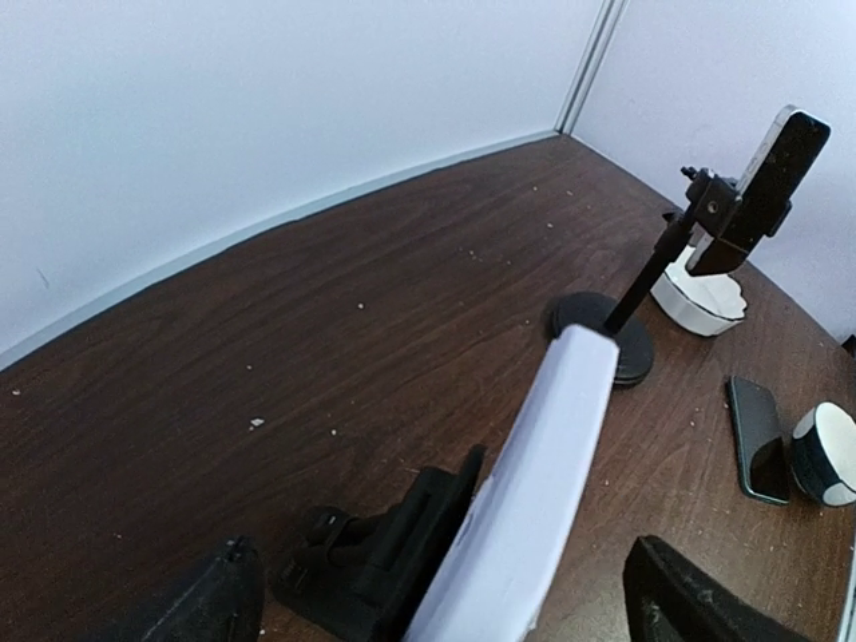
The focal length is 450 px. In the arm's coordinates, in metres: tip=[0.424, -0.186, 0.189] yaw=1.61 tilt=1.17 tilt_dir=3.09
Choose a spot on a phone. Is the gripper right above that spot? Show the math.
Phone: pixel (763, 464)
Going straight down, the gripper lands at: (382, 627)
Gap right in the image: about 0.364 m
Gap up in the image: about 0.123 m
Image right, in the arm's axes = (cos(yaw), sin(yaw)) = (cos(1.61), sin(1.61)) = (-0.039, 0.999)
Image up, in the arm's axes = (-sin(yaw), cos(yaw)) = (-0.999, -0.039)
Move = gap right * image right + gap up * image up = 0.364 * (-0.039, 0.999) + 0.123 * (-0.999, -0.039) = (-0.137, 0.359) m
Goal = tip + move = (0.424, -0.186) + (-0.137, 0.359) = (0.287, 0.173) m
Length of the move = sqrt((-0.137)^2 + 0.359^2) = 0.384 m
Lined up (within 0.02 m)? 0.384 >= 0.02, so no
